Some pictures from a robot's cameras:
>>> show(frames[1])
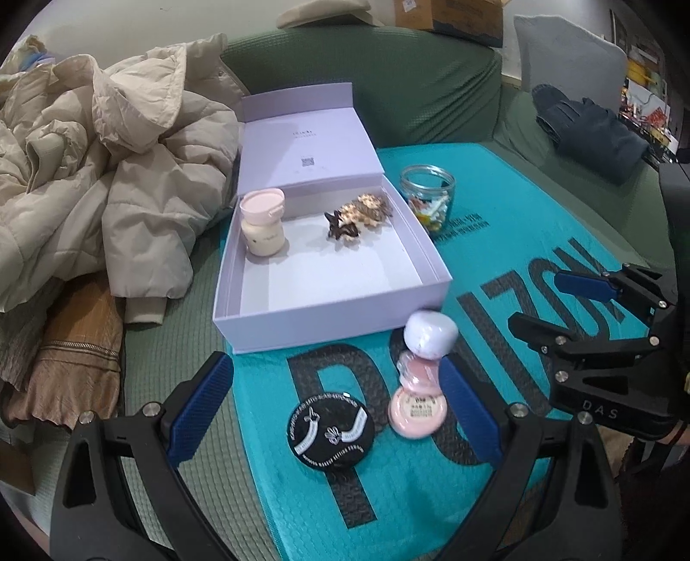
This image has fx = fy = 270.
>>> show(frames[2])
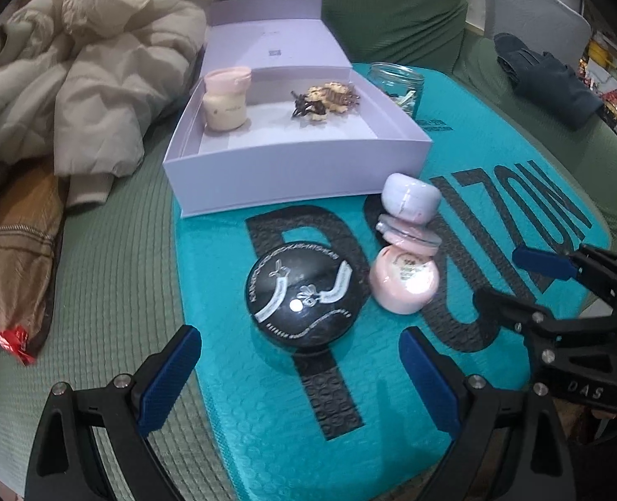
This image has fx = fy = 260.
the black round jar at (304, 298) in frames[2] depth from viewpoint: 0.138 m.
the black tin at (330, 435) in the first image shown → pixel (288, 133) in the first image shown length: 0.458 m.
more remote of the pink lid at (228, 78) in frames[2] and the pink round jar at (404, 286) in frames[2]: The pink lid.
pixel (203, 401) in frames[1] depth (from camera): 0.079 m.
